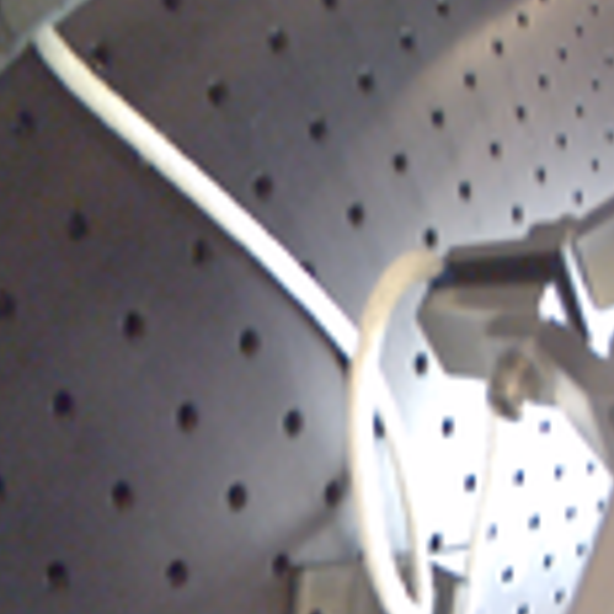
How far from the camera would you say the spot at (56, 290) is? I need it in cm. Looks like 13.1 centimetres.
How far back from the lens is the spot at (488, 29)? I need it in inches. Roughly 8.5 inches from the viewpoint.
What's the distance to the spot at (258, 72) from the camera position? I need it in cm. It's 16.0 centimetres away.
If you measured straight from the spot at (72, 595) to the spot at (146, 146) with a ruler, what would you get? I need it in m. Around 0.090 metres.
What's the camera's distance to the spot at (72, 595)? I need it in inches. Its depth is about 5.2 inches.
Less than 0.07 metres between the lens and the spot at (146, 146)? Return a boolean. False
